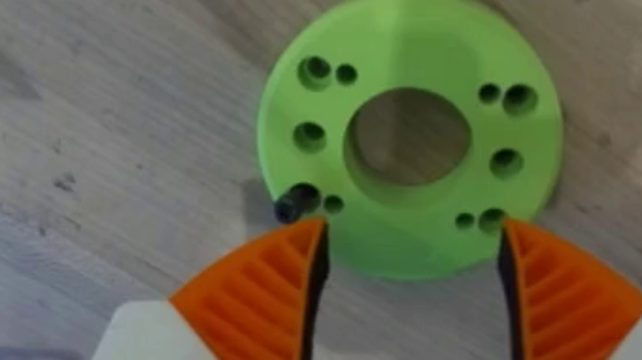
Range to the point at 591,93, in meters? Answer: Approximately 0.200 m
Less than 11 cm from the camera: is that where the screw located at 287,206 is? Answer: No
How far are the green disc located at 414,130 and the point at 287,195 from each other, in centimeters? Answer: Approximately 4.3 cm
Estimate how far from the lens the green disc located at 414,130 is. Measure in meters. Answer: Approximately 0.209 m
